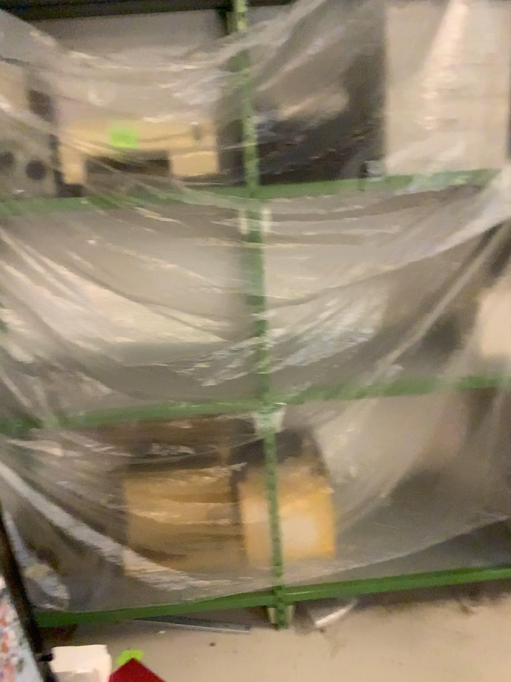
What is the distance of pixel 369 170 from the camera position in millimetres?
1667

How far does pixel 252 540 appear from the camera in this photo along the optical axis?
195 centimetres

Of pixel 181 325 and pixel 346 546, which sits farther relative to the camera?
pixel 346 546

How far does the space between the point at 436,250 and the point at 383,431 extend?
0.58 m

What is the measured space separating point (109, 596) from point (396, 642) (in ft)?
3.39

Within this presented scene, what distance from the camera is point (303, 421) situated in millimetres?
1812

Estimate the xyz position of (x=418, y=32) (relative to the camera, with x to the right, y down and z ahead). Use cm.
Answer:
(46, -85, 160)

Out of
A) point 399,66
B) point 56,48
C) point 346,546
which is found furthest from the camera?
point 346,546

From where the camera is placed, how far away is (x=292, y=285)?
1.62 meters

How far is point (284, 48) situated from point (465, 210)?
68 cm

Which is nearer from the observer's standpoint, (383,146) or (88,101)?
(88,101)

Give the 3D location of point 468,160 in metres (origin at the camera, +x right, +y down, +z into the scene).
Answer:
(0.65, -0.53, 1.72)

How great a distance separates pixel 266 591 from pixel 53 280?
1.31 m

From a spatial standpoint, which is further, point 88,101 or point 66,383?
point 66,383

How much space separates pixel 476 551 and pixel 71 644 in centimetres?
152

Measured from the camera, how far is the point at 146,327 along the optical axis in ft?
5.55

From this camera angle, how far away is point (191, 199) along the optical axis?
1.61m

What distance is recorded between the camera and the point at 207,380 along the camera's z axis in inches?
67.7

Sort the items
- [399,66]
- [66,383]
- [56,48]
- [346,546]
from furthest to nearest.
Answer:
[346,546] > [66,383] > [399,66] > [56,48]

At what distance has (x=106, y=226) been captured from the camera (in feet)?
5.27

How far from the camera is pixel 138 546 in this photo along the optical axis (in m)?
1.92

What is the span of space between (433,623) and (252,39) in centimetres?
197

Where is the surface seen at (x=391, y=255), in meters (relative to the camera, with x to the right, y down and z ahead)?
(0.39, -0.22, 1.63)
